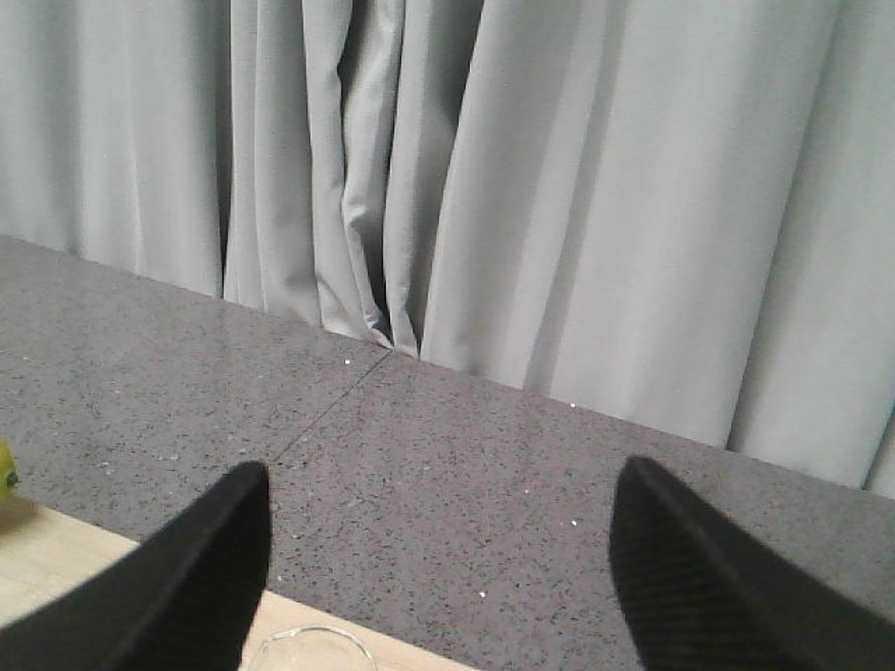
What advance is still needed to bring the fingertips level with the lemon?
22.0cm.
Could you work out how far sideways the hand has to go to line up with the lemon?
23.3cm to the left.
